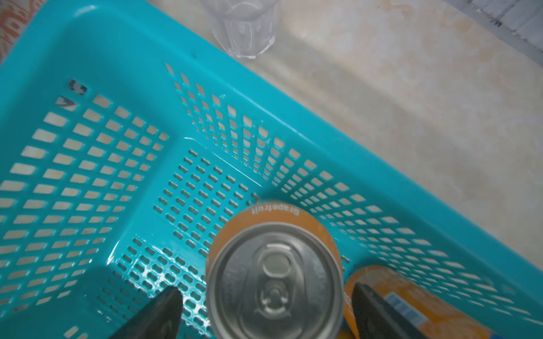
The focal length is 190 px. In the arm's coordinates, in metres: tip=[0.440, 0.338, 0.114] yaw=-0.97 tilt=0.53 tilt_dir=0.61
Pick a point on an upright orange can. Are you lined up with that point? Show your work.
Upright orange can: at (274, 273)
Where the gripper would land: (269, 287)
Offset right in the picture ≈ 0.002 m
Offset up in the picture ≈ 0.014 m
Picture right, in the arm's axes = (cos(yaw), sin(yaw)) = (cos(-0.97), sin(-0.97)) = (0.565, -0.825)
Picture up, in the arm's axes = (-sin(yaw), cos(yaw)) = (0.825, 0.565)
Move = offset right · picture right + offset up · picture up = 0.002 · (0.565, -0.825) + 0.014 · (0.825, 0.565) = (0.013, 0.006) m
Goal = tip + move = (0.440, 0.338) + (0.013, 0.006) = (0.453, 0.344) m
Distance to move = √(0.013² + 0.006²) = 0.014 m
Lined up (within 0.02 m)? 0.014 < 0.02, so yes
